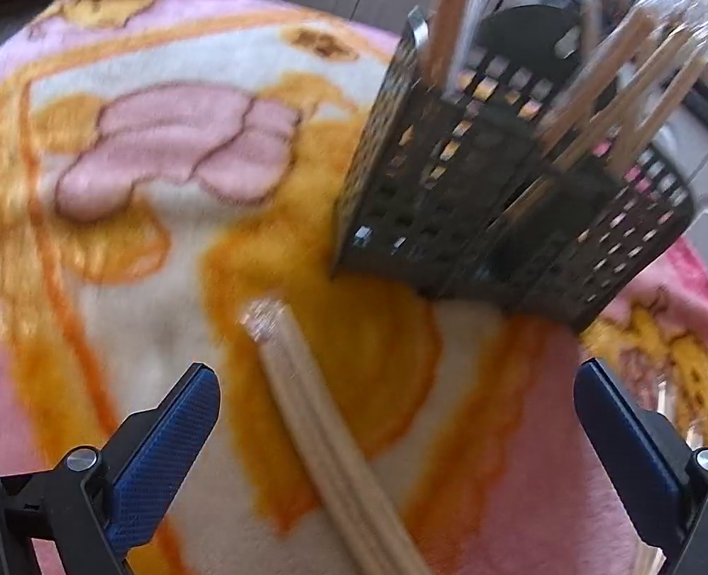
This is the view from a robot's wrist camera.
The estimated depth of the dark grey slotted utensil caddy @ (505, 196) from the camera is 185 millimetres.
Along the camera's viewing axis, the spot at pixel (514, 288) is 234 millimetres out.
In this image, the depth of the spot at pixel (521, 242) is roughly 210 millimetres.
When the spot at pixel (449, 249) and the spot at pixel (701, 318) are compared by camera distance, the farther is the spot at pixel (701, 318).
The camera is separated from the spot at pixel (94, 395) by 141 millimetres.
